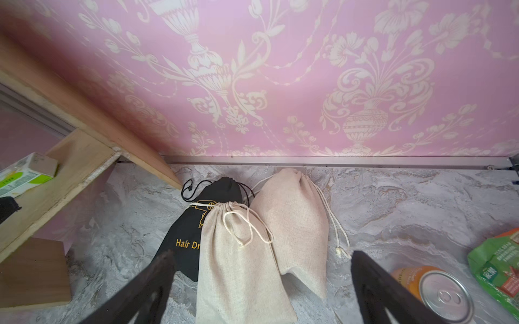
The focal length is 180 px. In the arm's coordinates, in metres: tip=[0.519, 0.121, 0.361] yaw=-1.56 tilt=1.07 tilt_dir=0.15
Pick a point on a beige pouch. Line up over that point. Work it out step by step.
Beige pouch: at (290, 205)
Spot straight below the gripper: (301, 283)
Error right in the picture ≈ -0.003 m
Error up in the picture ≈ 0.128 m
Picture right, in the arm's axes = (cos(yaw), sin(yaw)) = (cos(-1.56), sin(-1.56)) = (0.011, -1.000)
Picture up, in the arm's axes = (-sin(yaw), cos(yaw)) = (1.000, 0.011)
Move = error right × picture right + error up × picture up = -0.003 × (0.011, -1.000) + 0.128 × (1.000, 0.011) = (0.128, 0.004) m
Goal = tip + move = (0.519, 0.121) + (0.128, 0.004) = (0.647, 0.125) m
Distance to move = √(0.128² + 0.004²) = 0.128 m
Lined up before the move (within 0.02 m)? 0.128 ≥ 0.02, so no
